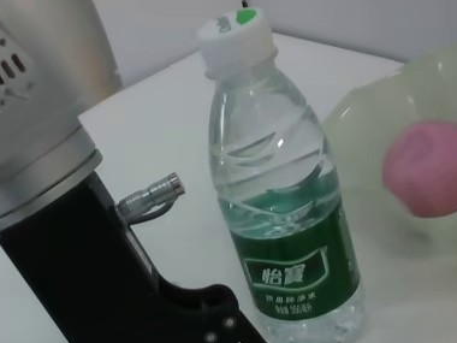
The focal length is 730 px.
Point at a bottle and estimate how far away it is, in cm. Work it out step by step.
Location: (274, 175)
Edge pixels: (219, 201), (333, 163)
Span in pixels = sqrt((333 - 219)^2 + (201 - 163)^2) = 120 px
Actual span ≈ 5.7 cm
Distance = focal length * actual span / span in pixels = 730 * 5.7 / 120 = 34.7 cm
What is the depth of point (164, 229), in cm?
56.2
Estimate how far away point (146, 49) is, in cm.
85.5
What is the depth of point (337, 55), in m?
0.726
